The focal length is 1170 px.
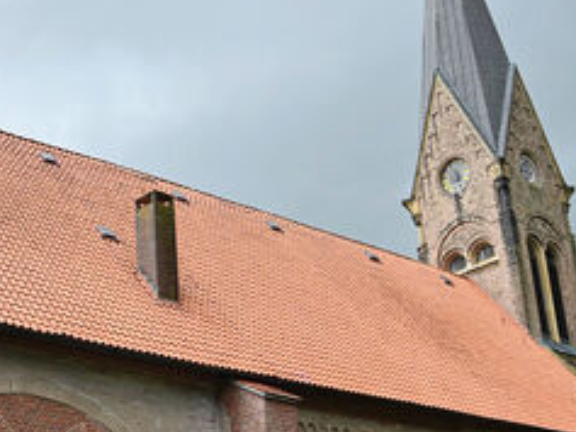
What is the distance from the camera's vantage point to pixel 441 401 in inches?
1035

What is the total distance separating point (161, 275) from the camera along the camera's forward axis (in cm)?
2324

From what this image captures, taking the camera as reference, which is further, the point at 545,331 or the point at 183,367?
the point at 545,331

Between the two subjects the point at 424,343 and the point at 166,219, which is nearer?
the point at 166,219

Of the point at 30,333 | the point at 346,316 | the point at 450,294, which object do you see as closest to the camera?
the point at 30,333

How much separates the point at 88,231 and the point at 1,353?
5.39 m

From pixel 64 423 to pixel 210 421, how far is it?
138 inches

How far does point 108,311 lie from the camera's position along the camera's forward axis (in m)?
21.0

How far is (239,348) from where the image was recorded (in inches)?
904

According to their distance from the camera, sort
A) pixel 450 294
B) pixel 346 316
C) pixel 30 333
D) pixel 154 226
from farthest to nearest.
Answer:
1. pixel 450 294
2. pixel 346 316
3. pixel 154 226
4. pixel 30 333

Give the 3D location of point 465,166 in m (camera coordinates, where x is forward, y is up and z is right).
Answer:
(40.10, 1.64, 5.91)

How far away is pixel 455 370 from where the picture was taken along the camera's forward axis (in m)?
29.0

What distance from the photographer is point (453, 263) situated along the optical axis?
40.3m

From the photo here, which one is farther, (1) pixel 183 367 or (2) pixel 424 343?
(2) pixel 424 343

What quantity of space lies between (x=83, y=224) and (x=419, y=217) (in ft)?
64.5

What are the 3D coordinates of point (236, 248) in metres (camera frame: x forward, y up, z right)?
(27.97, -0.79, -1.22)

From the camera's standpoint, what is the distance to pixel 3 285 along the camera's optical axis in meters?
19.7

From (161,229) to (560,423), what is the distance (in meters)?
12.3

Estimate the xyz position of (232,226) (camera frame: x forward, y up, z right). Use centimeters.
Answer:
(2919, -27, -140)

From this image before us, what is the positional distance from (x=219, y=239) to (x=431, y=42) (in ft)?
58.5

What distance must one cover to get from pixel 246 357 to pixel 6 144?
7487mm

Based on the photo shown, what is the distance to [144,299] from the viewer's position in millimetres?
22498

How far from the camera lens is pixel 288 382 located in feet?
74.8
